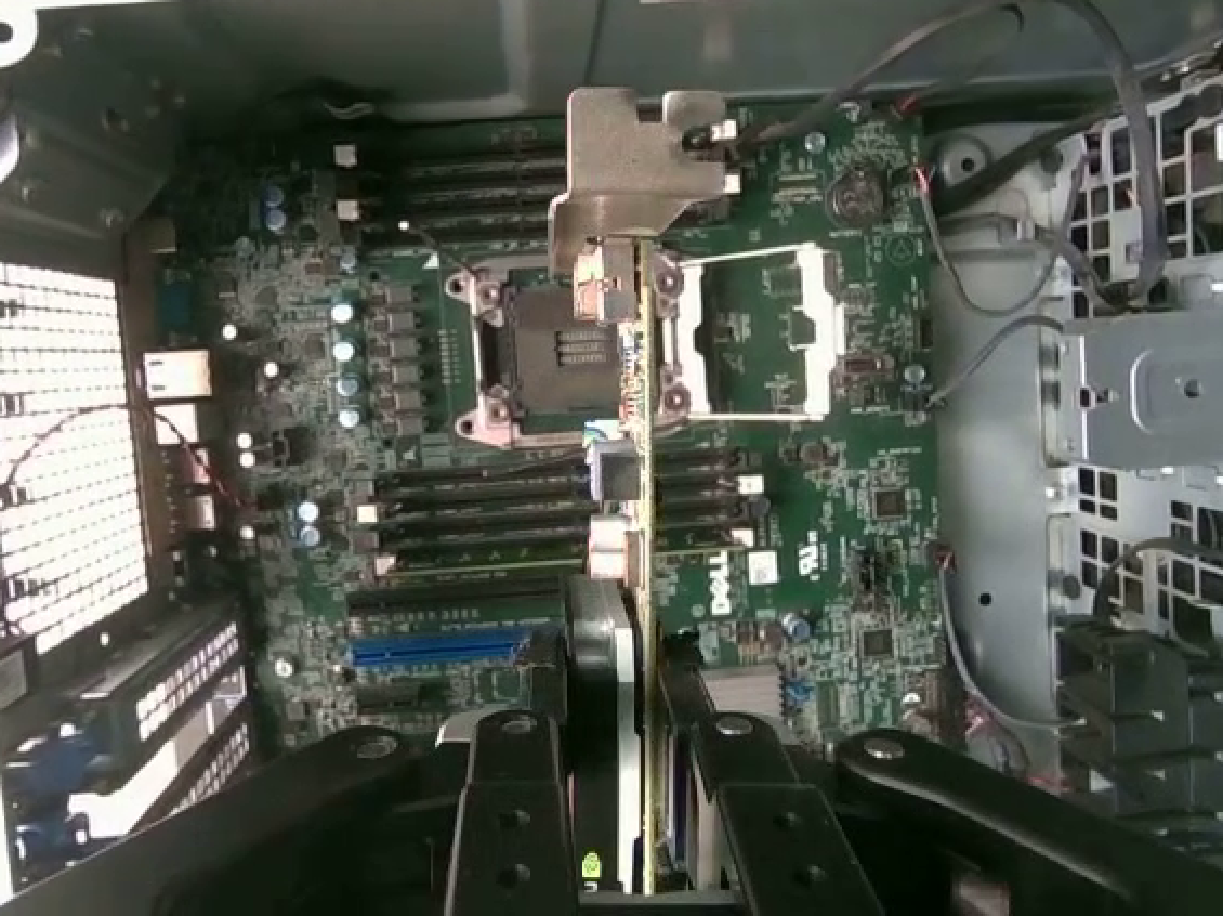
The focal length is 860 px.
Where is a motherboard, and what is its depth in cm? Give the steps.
Pixel: (423, 397)
Endpoints: (212, 448), (930, 420)
Apparent size = √((930 - 212)² + (448 - 420)²) = 719 px
True size ≈ 28.9 cm
Distance = focal length · true size / apparent size = 860 · 28.9 / 719 = 34.6 cm
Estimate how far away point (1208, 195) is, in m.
0.280
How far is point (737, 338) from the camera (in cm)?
34.3
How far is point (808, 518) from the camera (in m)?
0.348
